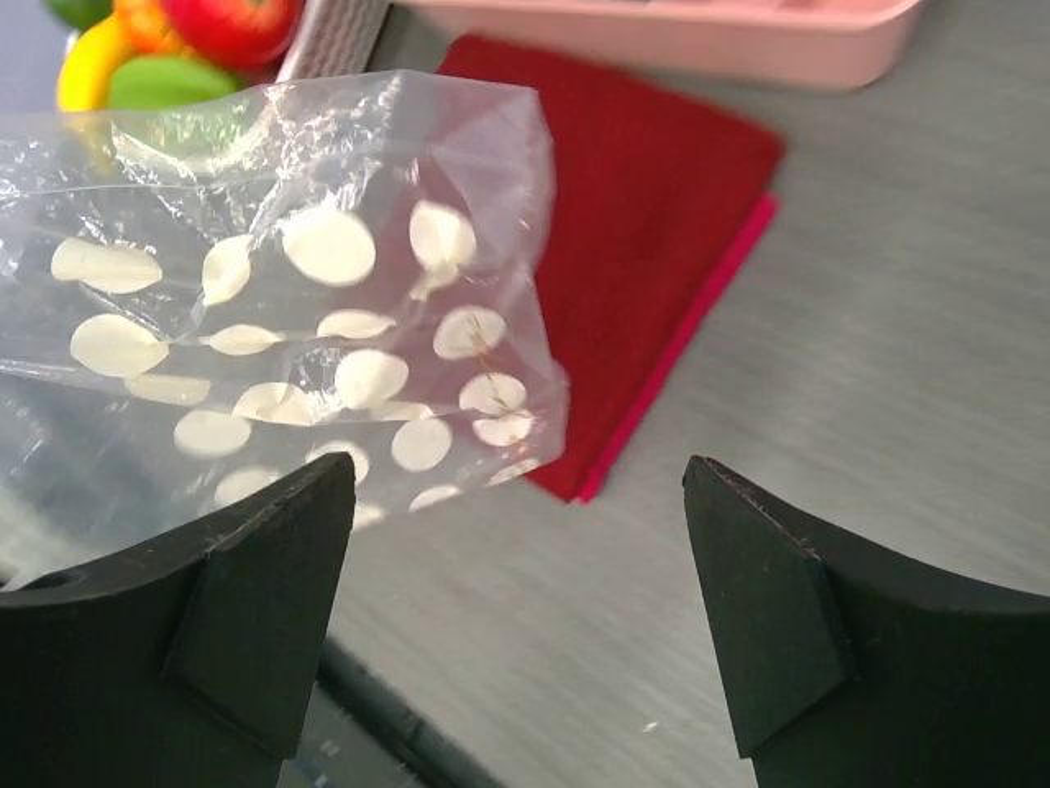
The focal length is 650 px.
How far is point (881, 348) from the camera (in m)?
0.342
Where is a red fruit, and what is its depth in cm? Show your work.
Location: (241, 33)
Edges: (181, 35), (292, 35)
Size in pixels = 292 - 181 = 111 px
Physical size ≈ 6.4 cm
Depth = focal length · physical size / size in pixels = 650 · 6.4 / 111 = 37.5 cm
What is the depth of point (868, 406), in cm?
34.4
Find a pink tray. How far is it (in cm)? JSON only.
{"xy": [832, 45], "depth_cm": 30.7}
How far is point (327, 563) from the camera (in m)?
0.131
